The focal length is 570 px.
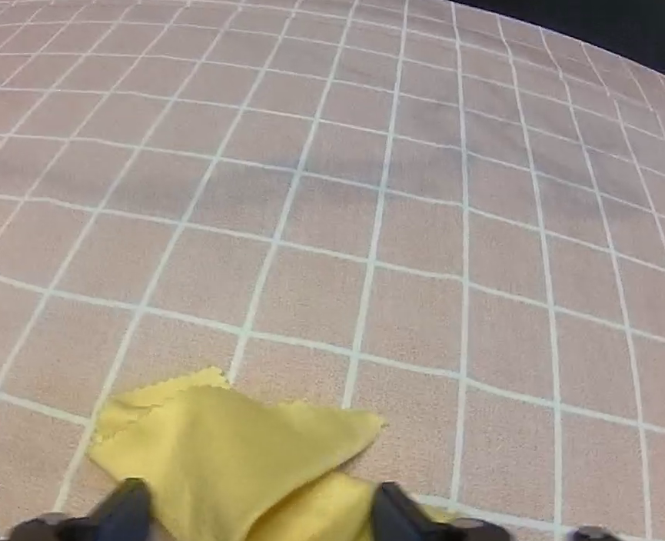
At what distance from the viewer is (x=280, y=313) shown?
0.208m

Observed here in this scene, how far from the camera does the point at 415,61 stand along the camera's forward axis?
0.359 metres

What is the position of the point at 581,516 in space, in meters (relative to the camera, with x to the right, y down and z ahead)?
(0.086, 0.078, 0.169)

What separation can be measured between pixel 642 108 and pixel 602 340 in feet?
0.828

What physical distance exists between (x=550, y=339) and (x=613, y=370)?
3.0cm

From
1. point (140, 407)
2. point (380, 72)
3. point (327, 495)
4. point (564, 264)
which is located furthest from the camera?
point (380, 72)

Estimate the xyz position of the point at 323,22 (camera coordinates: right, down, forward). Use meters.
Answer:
(-0.002, -0.176, 0.384)

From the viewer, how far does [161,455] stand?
0.470 feet

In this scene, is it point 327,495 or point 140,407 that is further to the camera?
point 140,407

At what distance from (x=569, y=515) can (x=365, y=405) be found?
3.13 inches

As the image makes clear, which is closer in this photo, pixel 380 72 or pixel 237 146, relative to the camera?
pixel 237 146

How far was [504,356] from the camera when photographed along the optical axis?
0.209 m

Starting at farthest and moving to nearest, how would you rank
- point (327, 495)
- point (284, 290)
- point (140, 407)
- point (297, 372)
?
point (284, 290) → point (297, 372) → point (140, 407) → point (327, 495)

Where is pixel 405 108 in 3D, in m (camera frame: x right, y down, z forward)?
(0.042, -0.091, 0.316)

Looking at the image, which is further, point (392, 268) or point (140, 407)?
point (392, 268)

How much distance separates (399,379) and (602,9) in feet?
1.479

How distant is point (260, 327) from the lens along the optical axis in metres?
0.203

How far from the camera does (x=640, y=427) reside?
196mm

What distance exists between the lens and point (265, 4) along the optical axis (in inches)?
15.73

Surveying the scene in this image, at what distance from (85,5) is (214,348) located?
33.8cm

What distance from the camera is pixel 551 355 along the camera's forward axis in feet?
0.697

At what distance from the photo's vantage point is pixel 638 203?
0.966 ft
